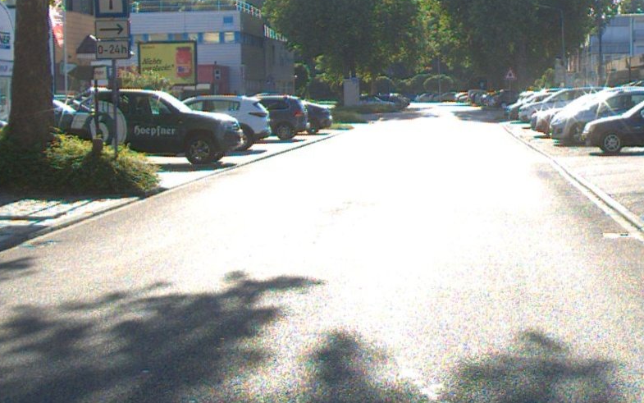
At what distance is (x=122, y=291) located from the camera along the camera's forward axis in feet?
38.2

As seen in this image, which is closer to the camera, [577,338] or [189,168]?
[577,338]

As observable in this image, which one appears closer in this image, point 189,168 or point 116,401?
point 116,401

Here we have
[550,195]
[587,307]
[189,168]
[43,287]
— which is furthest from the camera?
[189,168]

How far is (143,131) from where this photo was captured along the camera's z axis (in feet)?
111

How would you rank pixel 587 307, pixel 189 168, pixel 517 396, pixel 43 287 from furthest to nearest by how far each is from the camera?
pixel 189 168, pixel 43 287, pixel 587 307, pixel 517 396

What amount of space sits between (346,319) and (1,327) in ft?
8.29

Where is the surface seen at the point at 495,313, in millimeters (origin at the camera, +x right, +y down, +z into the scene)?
(1284, 789, 9820)

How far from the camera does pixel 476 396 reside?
7059 mm

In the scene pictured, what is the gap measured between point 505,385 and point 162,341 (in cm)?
258

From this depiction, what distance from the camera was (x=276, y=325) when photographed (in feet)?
30.4

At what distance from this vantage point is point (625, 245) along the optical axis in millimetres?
14509

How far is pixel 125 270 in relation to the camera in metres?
13.3

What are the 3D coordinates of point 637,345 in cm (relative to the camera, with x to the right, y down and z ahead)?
(205, 89, 853)

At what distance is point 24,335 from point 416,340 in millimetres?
2777

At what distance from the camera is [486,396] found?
7.05 metres

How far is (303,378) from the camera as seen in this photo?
24.5ft

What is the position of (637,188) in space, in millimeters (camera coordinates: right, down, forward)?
(5264, -185, 21759)

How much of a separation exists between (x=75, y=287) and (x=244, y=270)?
158cm

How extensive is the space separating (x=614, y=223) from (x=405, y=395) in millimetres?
10485

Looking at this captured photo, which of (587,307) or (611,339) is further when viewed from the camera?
(587,307)

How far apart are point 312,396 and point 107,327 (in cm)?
282

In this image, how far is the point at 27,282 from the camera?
1278cm
